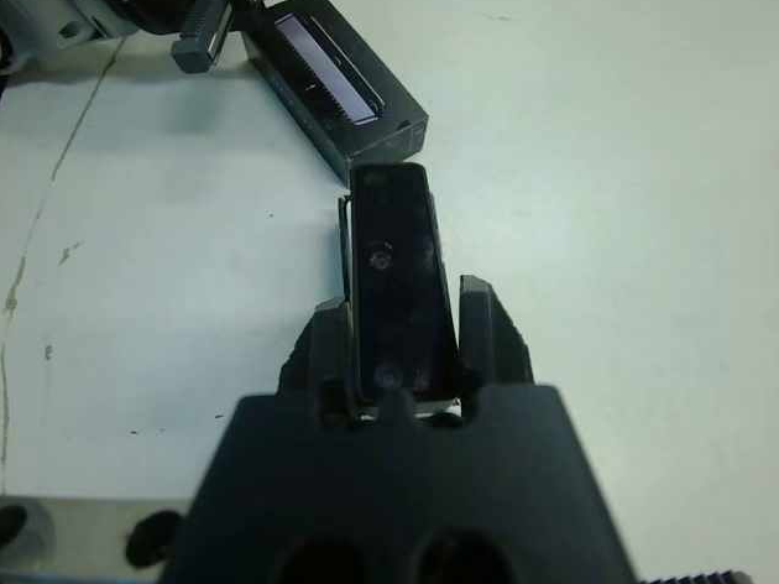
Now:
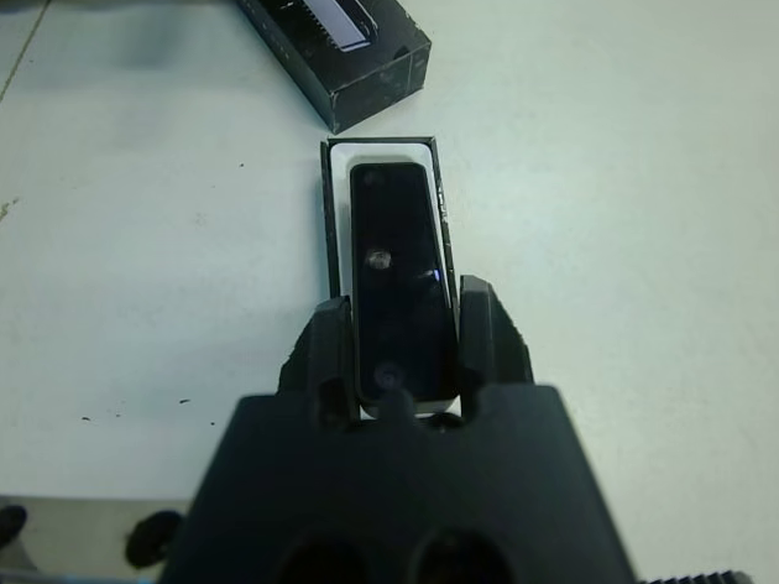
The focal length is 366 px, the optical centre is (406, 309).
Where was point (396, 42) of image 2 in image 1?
[399, 117]
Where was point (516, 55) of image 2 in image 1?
[502, 120]
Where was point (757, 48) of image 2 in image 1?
[720, 104]
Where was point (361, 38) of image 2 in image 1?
[371, 114]
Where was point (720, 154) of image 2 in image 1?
[685, 199]
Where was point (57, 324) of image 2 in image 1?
[109, 351]
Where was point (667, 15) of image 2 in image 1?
[635, 80]
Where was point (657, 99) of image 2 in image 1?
[626, 154]
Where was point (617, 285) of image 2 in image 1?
[595, 315]
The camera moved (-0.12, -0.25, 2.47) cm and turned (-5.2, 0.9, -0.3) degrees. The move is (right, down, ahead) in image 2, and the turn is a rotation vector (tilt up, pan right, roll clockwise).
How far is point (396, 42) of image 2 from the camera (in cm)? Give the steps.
Same point in image 1: (399, 117)
Lens distortion: small
Corrected for the turn = (399, 117) rotated by (5.2, -0.9, 0.3) degrees = (394, 72)
Parallax in y = 72 − 42 = 30 px
Pixels from centre = 72 − 309 = -237 px
Depth = (focal length × move down − pixels from centre × move ahead) / parallax = (366 × (-0.25) − (-237) × 2.47) / 30 = (-91.5 − (-585.39)) / 30 = 493.89 / 30 = 16.5 cm
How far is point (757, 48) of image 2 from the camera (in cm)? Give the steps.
Same point in image 1: (720, 104)
Lens distortion: too large to triangulate
Depth ≈ 21.9 cm
